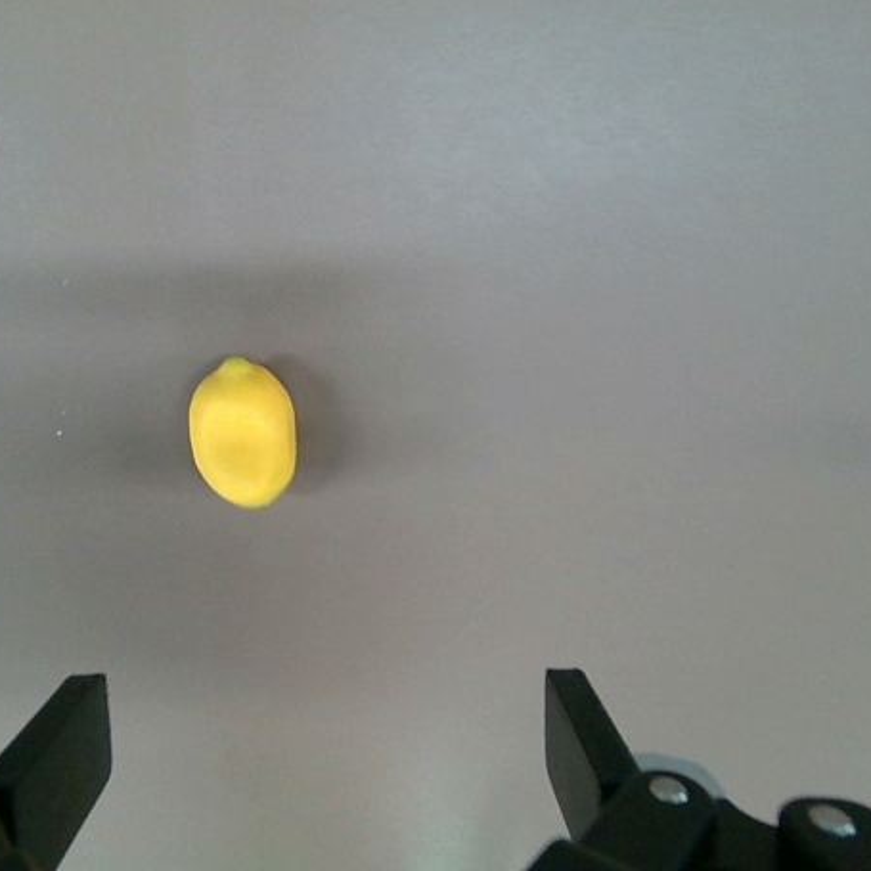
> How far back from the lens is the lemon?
0.411 metres
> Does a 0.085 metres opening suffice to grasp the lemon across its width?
Yep
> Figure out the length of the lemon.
0.086 metres
